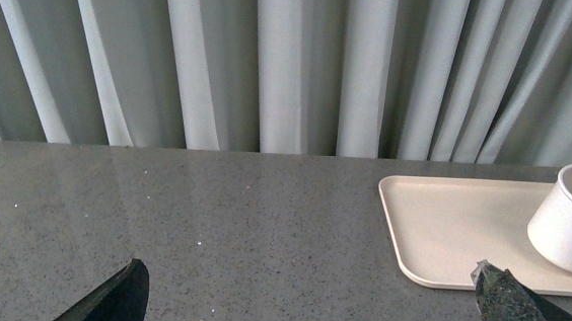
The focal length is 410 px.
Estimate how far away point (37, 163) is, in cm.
66.7
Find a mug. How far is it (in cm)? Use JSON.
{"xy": [562, 229], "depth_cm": 40.9}
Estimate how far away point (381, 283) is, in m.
0.429
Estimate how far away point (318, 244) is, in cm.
48.5
